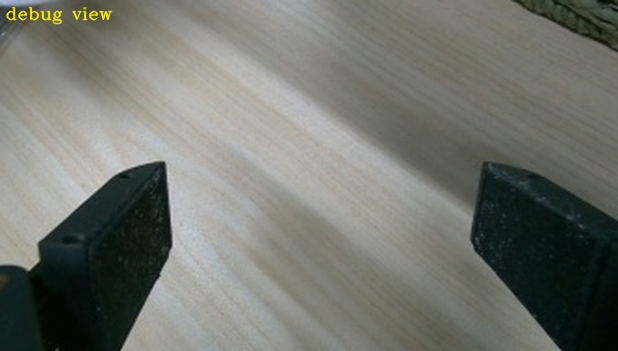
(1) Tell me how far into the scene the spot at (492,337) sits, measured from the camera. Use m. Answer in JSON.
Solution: {"value_m": 0.111}
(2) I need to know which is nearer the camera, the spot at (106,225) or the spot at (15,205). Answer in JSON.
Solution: {"value": "spot at (106,225)"}
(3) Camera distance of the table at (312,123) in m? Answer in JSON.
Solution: {"value_m": 0.130}
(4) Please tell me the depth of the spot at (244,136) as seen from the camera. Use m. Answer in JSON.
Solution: {"value_m": 0.134}
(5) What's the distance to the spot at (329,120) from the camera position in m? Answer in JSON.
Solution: {"value_m": 0.129}
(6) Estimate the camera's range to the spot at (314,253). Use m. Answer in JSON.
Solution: {"value_m": 0.123}
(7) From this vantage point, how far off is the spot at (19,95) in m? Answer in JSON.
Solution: {"value_m": 0.154}
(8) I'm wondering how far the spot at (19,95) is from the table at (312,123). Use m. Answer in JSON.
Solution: {"value_m": 0.120}
